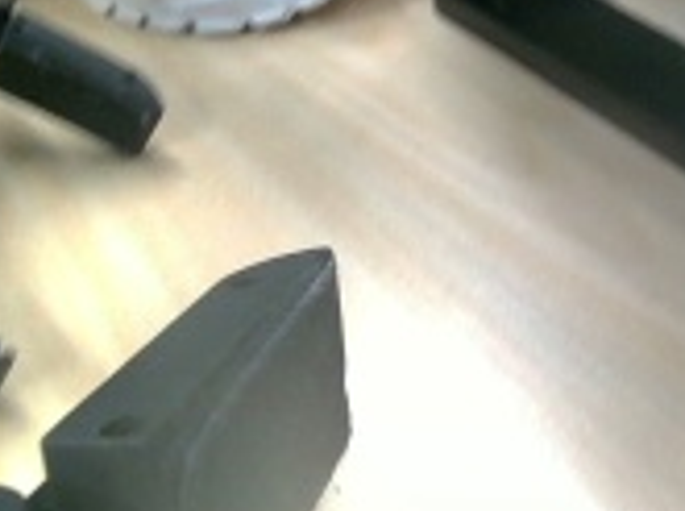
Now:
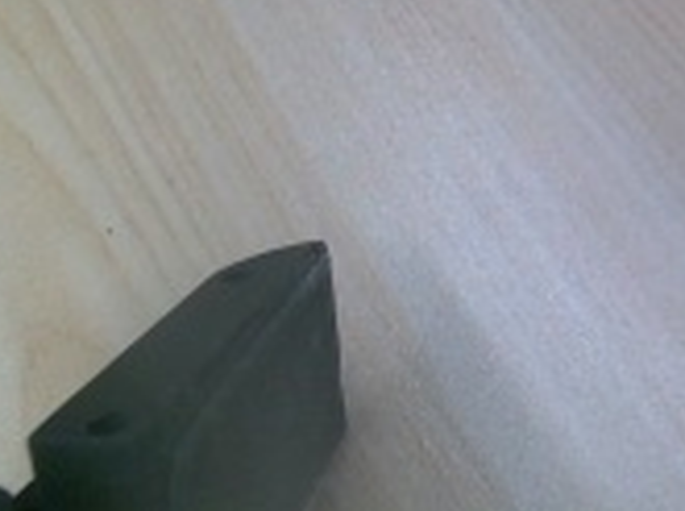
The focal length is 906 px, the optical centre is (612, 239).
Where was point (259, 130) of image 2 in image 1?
out of view
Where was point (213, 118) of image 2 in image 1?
out of view
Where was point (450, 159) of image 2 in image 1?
out of view
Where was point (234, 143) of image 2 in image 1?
out of view
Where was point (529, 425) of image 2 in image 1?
out of view
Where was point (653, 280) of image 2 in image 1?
out of view
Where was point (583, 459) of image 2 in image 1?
out of view
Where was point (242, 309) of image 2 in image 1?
on the gripper
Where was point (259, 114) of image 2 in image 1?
out of view
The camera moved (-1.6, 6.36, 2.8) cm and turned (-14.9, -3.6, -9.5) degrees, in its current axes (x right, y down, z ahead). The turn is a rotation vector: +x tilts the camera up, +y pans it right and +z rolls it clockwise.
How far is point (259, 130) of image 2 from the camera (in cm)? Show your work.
Same point in image 1: out of view, so can't triangulate
Depth ≈ 12.4 cm
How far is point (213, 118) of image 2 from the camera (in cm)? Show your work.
Same point in image 1: out of view, so can't triangulate
Depth ≈ 12.5 cm
